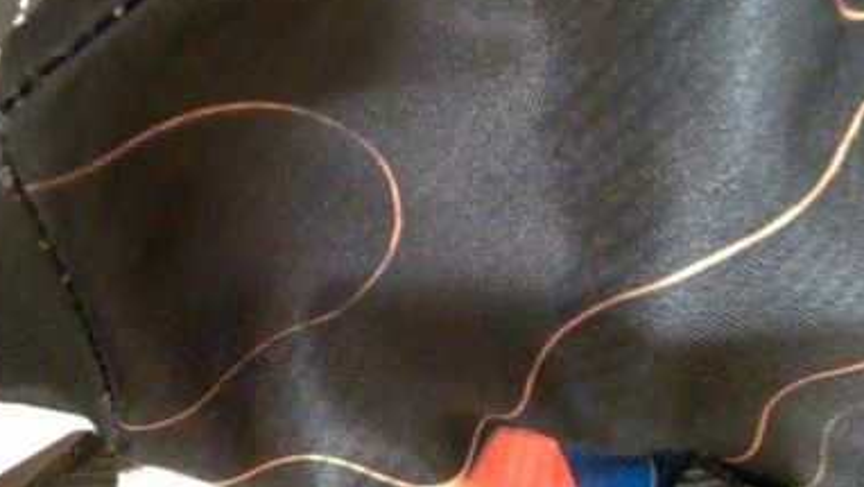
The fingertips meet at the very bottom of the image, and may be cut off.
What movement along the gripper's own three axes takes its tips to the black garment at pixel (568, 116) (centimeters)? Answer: Right: 1.8 cm, up: 4.8 cm, forward: 0.0 cm
